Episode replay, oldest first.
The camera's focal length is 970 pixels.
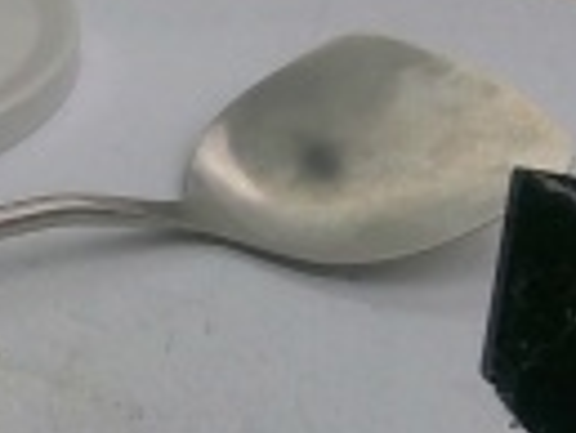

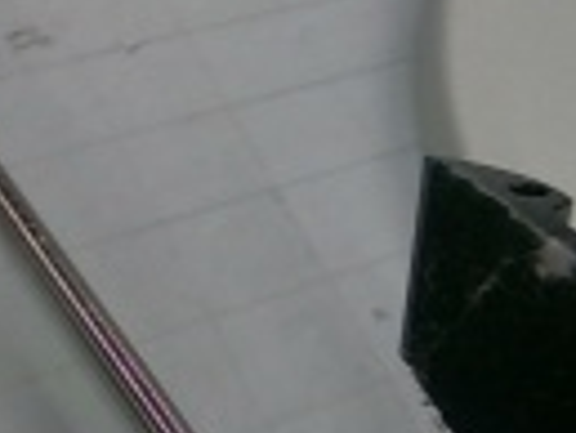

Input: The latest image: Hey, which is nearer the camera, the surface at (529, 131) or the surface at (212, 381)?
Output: the surface at (212, 381)
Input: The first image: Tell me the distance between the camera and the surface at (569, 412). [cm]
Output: 10 centimeters
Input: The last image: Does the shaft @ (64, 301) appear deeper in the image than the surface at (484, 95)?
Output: nope
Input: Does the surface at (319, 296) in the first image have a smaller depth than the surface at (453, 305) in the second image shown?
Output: nope
